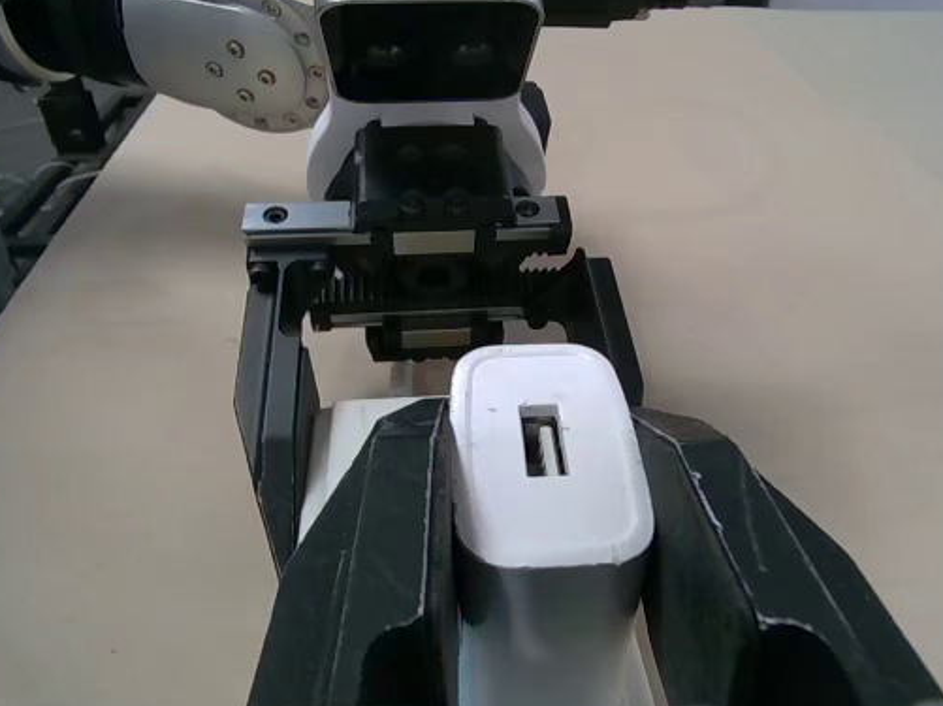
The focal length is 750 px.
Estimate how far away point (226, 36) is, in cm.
22.1
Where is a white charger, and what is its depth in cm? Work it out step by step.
Position in the image: (552, 497)
Edge pixels: (462, 555), (647, 549)
Span in the image = √((647 − 462)² + (555 − 549)²) = 185 px
True span ≈ 1.9 cm
Distance = focal length × true span ÷ span in the image = 750 × 1.9 ÷ 185 = 7.7 cm
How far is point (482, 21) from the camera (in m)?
0.133
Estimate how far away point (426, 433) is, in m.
0.083
